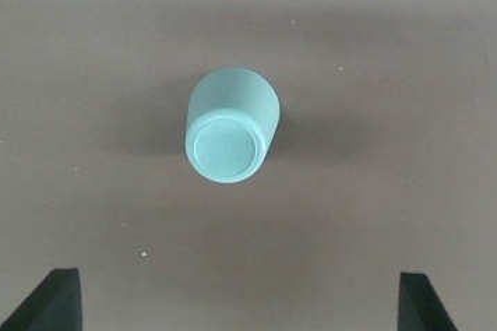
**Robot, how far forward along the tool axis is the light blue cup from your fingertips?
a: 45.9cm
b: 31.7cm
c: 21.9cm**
c: 21.9cm

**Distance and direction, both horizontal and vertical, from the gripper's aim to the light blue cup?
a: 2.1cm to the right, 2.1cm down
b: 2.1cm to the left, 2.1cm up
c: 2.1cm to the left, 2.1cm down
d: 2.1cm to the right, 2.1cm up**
b: 2.1cm to the left, 2.1cm up

